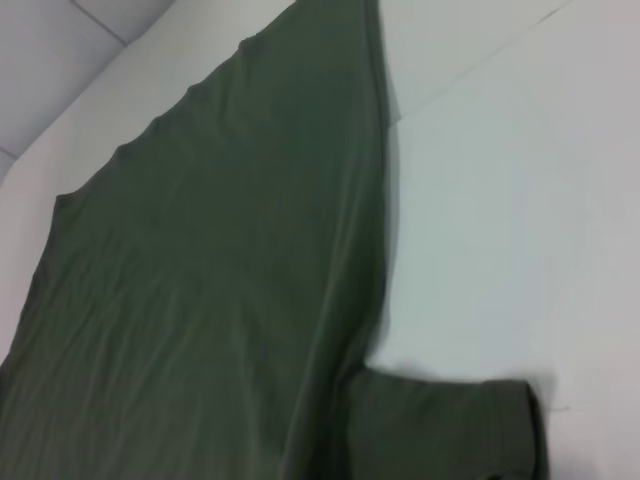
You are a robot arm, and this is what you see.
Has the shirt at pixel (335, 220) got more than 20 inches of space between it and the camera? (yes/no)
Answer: no
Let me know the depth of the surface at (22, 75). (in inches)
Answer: 41.6 inches
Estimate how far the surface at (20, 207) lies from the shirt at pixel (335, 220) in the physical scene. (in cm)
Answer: 77.7 centimetres
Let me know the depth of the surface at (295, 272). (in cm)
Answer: 38.8 centimetres
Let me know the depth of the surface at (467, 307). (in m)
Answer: 0.286 metres
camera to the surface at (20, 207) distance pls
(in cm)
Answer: 98.3 centimetres
